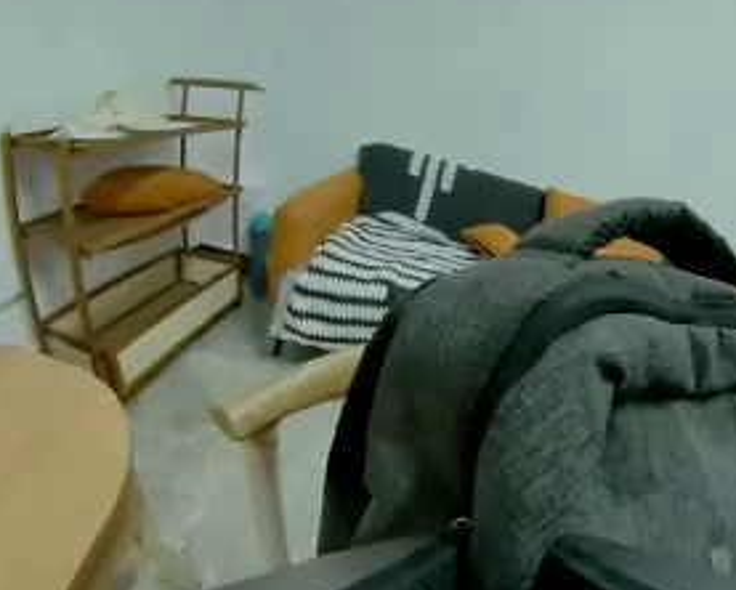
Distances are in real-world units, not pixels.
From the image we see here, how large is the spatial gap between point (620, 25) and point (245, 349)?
205.9 centimetres

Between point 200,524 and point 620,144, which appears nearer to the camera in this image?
point 200,524

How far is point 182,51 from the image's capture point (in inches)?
61.06

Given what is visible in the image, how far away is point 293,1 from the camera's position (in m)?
1.68

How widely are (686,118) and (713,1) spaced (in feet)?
1.86

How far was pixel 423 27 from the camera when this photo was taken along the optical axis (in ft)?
5.26

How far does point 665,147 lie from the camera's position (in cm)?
147.7

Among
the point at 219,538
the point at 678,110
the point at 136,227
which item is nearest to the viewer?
the point at 219,538

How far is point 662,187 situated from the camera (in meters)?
1.54

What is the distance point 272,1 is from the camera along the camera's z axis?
170.2 cm

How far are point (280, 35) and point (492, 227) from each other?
128.8 cm

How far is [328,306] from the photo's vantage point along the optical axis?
4.228ft

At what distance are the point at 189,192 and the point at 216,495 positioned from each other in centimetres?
93.4

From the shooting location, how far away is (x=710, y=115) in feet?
4.43

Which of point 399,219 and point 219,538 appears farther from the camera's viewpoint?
point 399,219

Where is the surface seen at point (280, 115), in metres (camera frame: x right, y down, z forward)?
(-0.431, -0.825, 1.905)

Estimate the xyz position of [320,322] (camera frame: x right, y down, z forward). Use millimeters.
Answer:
(-152, 86, 1319)
